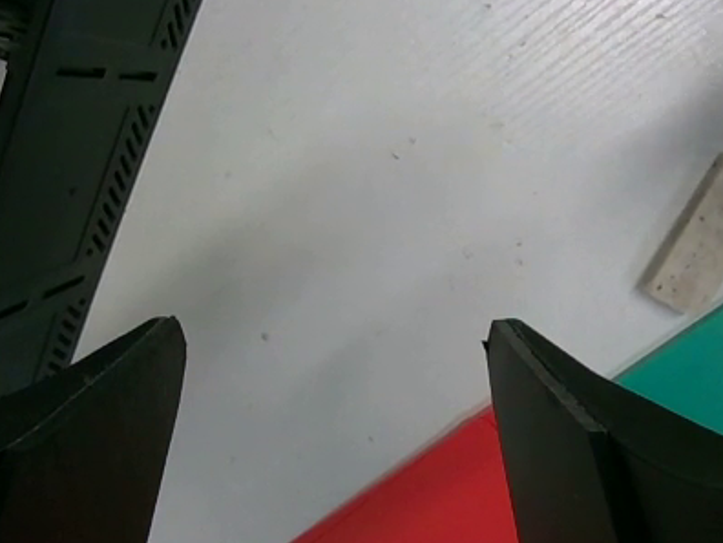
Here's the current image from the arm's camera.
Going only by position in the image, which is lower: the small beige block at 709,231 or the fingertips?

the fingertips

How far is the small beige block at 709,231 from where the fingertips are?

15.5 cm

